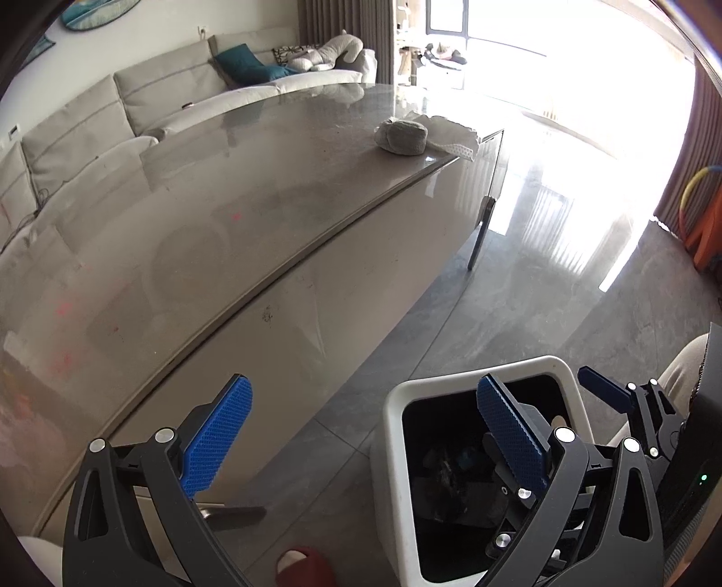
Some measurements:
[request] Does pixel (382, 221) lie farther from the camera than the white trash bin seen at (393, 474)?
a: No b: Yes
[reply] b: Yes
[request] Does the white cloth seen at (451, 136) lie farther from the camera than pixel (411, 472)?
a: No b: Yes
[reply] a: No
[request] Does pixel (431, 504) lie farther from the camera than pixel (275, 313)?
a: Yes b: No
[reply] a: Yes
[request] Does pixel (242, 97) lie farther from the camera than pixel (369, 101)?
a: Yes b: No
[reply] a: Yes
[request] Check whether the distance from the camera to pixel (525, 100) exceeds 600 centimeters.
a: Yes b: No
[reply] b: No
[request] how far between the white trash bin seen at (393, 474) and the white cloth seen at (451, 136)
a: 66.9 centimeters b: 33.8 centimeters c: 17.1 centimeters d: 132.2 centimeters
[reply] b: 33.8 centimeters
